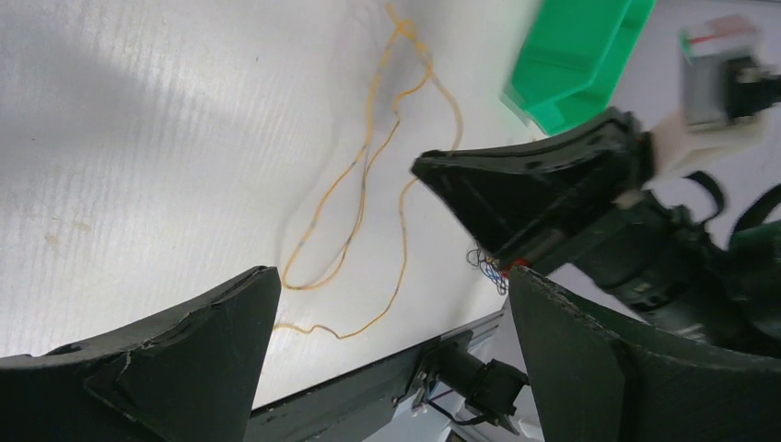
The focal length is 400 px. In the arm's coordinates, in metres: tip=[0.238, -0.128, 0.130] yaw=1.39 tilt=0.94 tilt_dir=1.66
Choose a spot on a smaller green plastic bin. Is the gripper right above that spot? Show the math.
Smaller green plastic bin: at (578, 46)
Where the gripper would land: (223, 182)
Gap right in the image ≈ 0.345 m
Gap up in the image ≈ 0.008 m
Image right, in the arm's axes = (cos(yaw), sin(yaw)) = (cos(1.39), sin(1.39)) = (0.180, 0.984)
Image up, in the arm's axes = (-sin(yaw), cos(yaw)) = (-0.984, 0.180)
Move = gap right × image right + gap up × image up = 0.345 × (0.180, 0.984) + 0.008 × (-0.984, 0.180) = (0.054, 0.341) m
New position = tip + move = (0.238, -0.128) + (0.054, 0.341) = (0.292, 0.213) m
Distance to move = √(0.054² + 0.341²) = 0.345 m
Lined up (within 0.02 m)? 0.345 ≥ 0.02, so no
